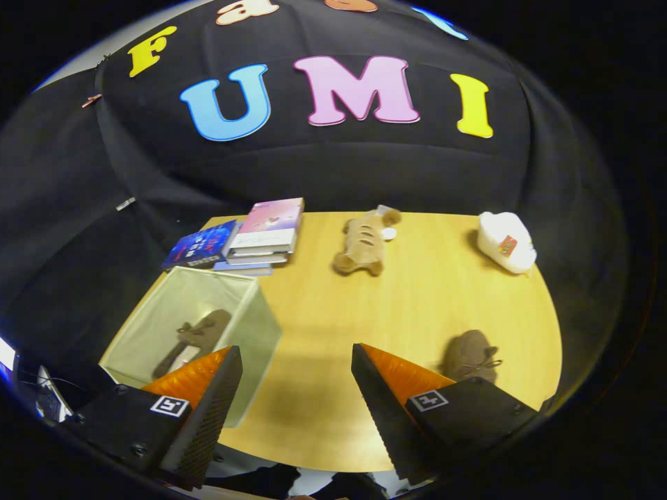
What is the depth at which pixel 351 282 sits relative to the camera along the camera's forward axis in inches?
20.24

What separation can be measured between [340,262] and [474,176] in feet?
2.147

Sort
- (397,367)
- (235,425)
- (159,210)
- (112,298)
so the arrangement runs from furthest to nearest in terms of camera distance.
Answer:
(159,210), (112,298), (235,425), (397,367)

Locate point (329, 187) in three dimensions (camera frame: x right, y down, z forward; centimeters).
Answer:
(-0.8, -25.2, 77.3)

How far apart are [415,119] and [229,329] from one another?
78.6 centimetres

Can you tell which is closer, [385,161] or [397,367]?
[397,367]

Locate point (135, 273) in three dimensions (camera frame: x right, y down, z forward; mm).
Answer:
(-886, 117, 736)

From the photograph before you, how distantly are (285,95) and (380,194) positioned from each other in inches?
19.68

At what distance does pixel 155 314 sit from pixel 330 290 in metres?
0.365

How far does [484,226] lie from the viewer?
48.9 cm

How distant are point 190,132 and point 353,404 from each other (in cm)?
101.6

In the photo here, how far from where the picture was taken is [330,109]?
0.575 m

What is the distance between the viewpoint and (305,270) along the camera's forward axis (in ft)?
1.851

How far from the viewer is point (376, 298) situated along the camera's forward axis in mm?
467

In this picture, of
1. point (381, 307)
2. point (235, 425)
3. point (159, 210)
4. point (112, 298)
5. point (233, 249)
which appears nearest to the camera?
point (235, 425)

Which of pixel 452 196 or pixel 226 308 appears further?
pixel 452 196

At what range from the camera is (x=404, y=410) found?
6.6 centimetres

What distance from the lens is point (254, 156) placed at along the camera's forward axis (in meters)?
0.697

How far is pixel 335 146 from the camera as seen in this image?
26.20 inches

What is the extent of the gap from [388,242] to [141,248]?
104.6cm

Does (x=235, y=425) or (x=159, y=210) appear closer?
(x=235, y=425)

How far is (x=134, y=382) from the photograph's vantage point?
199 mm

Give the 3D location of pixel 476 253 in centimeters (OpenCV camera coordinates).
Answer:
(39.5, 0.5, 53.4)
